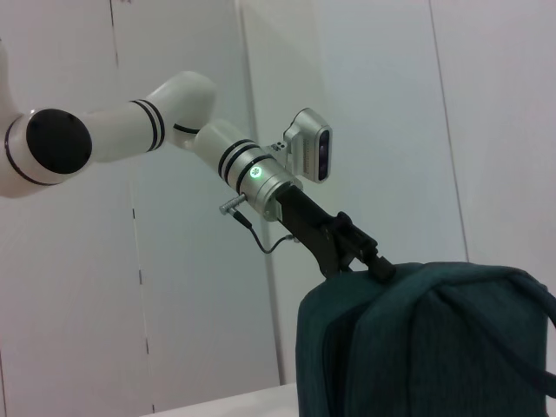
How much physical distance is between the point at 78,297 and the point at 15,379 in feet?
0.764

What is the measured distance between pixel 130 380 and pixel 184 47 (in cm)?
89.1

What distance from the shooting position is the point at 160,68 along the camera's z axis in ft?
4.657

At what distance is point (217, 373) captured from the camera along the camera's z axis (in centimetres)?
141.3

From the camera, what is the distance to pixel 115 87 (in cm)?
138.0

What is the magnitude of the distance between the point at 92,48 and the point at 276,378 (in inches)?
39.56

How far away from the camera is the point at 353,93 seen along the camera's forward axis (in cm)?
101.2

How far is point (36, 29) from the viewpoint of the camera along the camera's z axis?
4.372 ft

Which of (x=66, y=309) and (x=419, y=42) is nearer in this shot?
(x=419, y=42)

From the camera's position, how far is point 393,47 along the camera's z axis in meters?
0.885

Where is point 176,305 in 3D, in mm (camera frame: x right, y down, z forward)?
(-283, 251, 1393)

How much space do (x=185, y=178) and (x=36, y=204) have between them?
368 mm

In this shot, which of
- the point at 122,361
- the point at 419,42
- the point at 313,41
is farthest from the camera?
the point at 122,361

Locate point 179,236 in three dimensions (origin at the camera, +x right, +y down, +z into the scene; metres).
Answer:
(-0.279, 0.070, 1.404)

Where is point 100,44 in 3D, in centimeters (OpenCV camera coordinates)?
(-47.6, -43.1, 137.9)

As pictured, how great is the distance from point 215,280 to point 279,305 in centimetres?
18.8

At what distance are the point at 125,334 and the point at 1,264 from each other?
339 mm

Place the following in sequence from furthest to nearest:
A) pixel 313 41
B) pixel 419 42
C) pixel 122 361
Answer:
pixel 122 361 > pixel 313 41 > pixel 419 42

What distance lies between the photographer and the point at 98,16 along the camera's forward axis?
1.386 meters

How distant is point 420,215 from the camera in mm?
870

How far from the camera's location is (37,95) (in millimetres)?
1319

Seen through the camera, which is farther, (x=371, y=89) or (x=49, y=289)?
(x=49, y=289)
